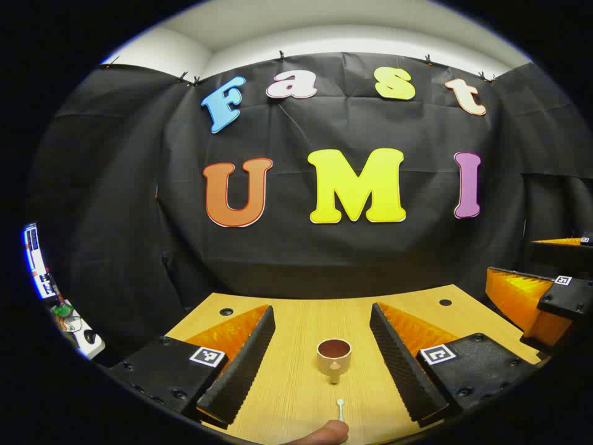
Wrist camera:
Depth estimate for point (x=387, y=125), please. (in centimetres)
It's 57.7 cm away.

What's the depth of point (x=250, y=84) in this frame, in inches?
The camera is 25.5 in from point (x=250, y=84).

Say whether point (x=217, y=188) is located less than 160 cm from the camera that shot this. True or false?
True

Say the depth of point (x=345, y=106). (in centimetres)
Point (x=345, y=106) sits about 59.2 cm away.

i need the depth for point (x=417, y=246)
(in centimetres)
Maybe 59.3 cm.

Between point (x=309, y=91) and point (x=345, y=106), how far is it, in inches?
6.2 in or so.

